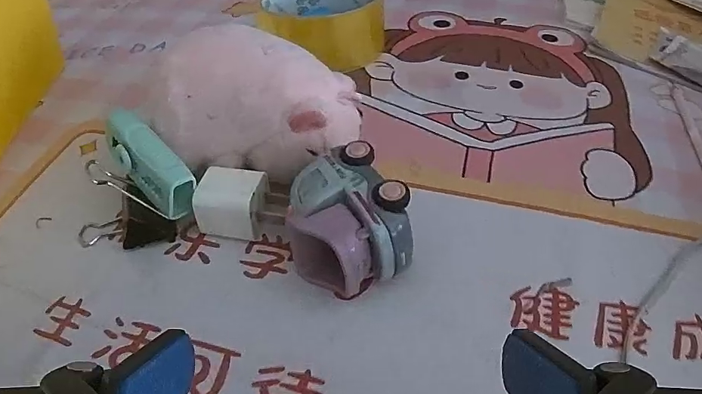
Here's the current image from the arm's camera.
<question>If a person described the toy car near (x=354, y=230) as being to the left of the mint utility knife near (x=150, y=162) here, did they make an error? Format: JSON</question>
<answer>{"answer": "yes"}</answer>
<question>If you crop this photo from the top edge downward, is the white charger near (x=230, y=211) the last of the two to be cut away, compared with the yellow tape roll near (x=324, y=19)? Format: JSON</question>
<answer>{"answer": "yes"}</answer>
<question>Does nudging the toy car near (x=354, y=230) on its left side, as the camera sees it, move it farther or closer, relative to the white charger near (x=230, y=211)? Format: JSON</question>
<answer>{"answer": "farther"}</answer>
